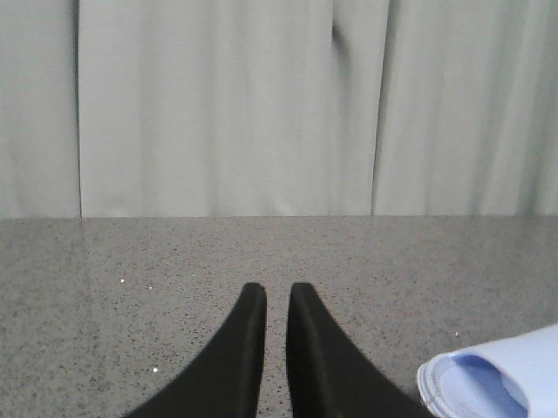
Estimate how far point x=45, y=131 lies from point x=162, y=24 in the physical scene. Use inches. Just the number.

8

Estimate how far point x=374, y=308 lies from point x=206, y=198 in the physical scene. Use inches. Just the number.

12

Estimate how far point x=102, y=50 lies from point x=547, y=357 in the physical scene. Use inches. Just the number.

22

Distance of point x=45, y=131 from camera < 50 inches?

Yes.

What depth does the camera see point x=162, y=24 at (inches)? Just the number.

21

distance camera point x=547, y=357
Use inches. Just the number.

11

